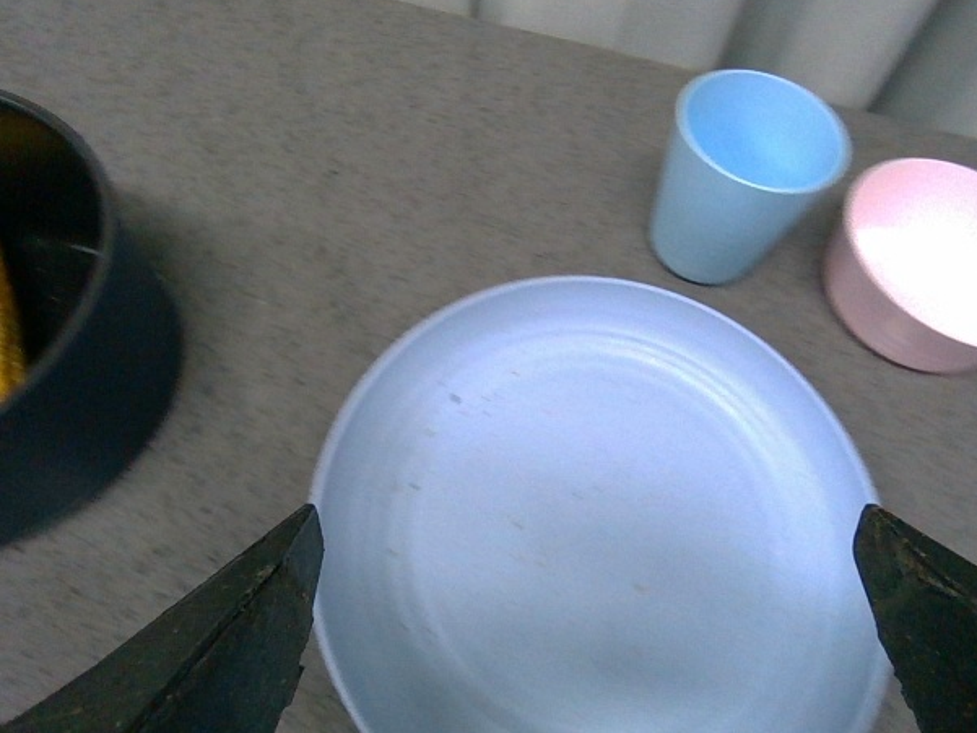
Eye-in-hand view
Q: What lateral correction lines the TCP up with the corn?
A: For the corn: 211mm left.
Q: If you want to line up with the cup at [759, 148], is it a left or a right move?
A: right
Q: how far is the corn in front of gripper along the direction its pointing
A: 149mm or so.
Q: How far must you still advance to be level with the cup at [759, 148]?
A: I'd say 259mm.
